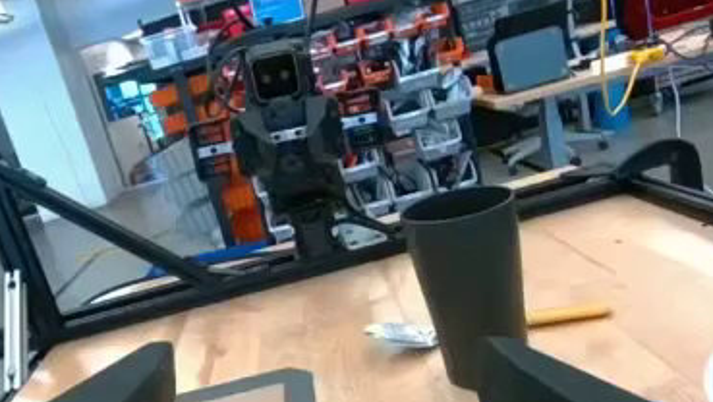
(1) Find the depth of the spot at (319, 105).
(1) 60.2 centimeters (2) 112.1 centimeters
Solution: 1
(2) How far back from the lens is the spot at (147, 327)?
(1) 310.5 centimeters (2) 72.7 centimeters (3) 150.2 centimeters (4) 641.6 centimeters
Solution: 2
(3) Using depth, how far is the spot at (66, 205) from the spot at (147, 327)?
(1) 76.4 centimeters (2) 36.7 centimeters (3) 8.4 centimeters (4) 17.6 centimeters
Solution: 4
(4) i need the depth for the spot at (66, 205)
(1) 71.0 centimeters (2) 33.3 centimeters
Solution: 1
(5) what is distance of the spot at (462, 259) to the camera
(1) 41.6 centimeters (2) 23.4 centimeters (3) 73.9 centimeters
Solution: 1
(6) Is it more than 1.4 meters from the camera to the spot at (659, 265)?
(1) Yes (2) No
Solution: 2
